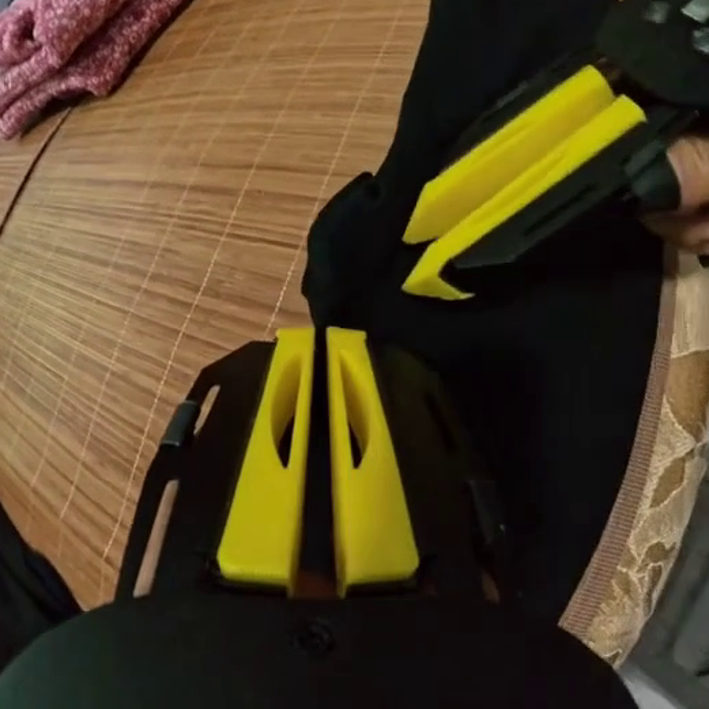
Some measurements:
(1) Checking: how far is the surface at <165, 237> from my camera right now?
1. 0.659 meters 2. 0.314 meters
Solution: 2.
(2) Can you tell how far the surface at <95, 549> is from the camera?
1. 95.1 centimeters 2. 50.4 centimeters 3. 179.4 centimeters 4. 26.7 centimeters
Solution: 4.
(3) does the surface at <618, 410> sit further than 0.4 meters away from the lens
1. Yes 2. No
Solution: 2.
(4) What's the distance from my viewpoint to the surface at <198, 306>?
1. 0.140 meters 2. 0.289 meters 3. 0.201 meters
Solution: 2.
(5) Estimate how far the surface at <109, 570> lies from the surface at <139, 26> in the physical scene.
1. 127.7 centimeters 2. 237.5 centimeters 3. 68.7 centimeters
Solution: 3.
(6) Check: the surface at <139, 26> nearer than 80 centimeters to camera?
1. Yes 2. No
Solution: 1.
